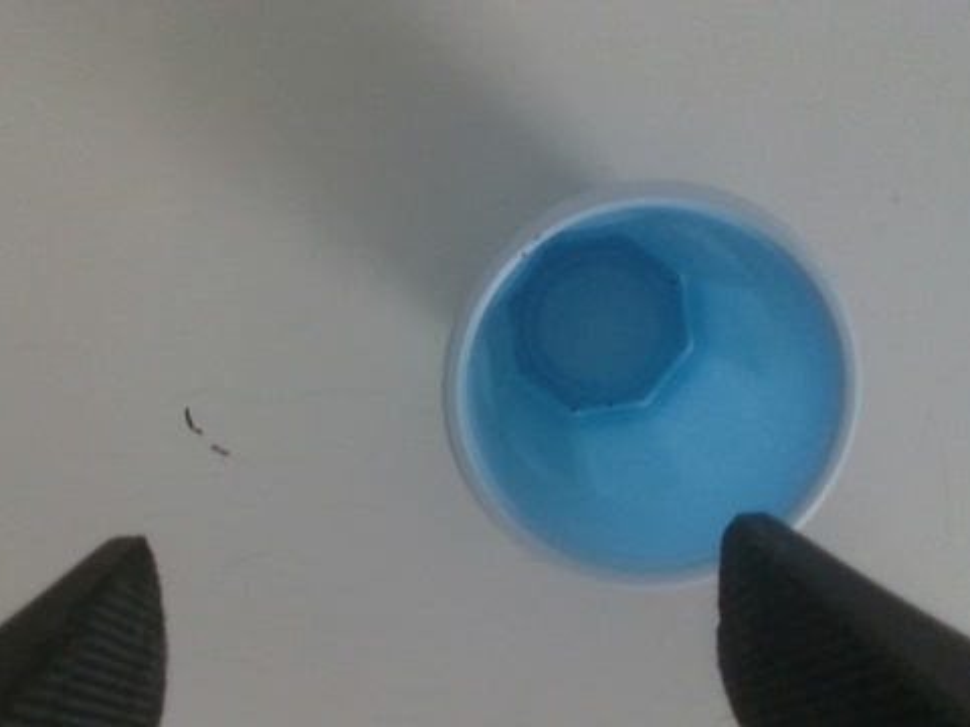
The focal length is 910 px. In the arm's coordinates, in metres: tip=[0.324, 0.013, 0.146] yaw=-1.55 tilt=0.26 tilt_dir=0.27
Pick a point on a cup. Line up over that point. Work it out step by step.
Cup: at (651, 384)
Spot straight below the gripper: (464, 496)
Error right in the image ≈ 0.045 m
Error up in the image ≈ 0.007 m
Image right, in the arm's axes = (cos(yaw), sin(yaw)) = (cos(-1.55), sin(-1.55)) = (0.021, -1.000)
Image up, in the arm's axes = (-sin(yaw), cos(yaw)) = (1.000, 0.021)
Move = error right * image right + error up * image up = 0.045 * (0.021, -1.000) + 0.007 * (1.000, 0.021) = (0.008, -0.045) m
Target = tip + move = (0.324, 0.013) + (0.008, -0.045) = (0.332, -0.032) m
Distance to move = sqrt(0.008^2 + (-0.045)^2) = 0.046 m
Lined up before the move (within 0.02 m)? 0.046 >= 0.02, so no
